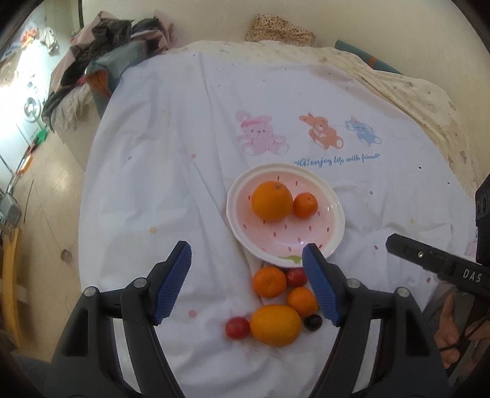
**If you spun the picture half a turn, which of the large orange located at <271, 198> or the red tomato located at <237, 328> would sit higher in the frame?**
the red tomato

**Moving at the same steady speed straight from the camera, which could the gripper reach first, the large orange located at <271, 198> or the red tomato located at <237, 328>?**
the red tomato

